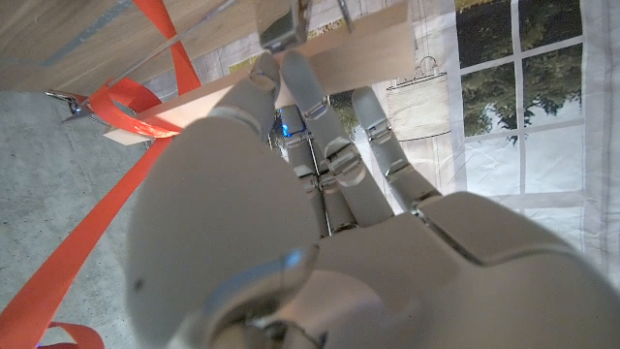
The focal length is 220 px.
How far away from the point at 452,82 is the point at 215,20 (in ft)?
1.663

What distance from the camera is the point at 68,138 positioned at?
2.232ft

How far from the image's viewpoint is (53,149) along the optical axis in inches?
25.63

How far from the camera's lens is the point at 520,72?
15.27 inches

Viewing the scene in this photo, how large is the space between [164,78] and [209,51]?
0.732ft

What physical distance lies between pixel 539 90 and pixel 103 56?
90.8cm

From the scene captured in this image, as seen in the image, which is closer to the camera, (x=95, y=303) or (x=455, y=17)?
(x=455, y=17)

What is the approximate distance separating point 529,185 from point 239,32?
0.701 meters

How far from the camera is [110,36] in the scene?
17.29 inches

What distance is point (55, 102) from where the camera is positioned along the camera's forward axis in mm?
662

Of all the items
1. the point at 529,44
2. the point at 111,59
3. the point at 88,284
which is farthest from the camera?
the point at 88,284

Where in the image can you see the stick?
[338, 63]

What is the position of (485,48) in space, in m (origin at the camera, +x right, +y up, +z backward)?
(0.335, 0.223, -0.400)

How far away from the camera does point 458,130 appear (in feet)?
1.447

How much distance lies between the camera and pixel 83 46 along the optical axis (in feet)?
1.471

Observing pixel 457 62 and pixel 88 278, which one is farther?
pixel 88 278

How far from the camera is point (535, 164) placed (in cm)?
40.7

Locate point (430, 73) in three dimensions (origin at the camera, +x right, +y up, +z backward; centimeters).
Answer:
(25.5, 20.0, -43.9)
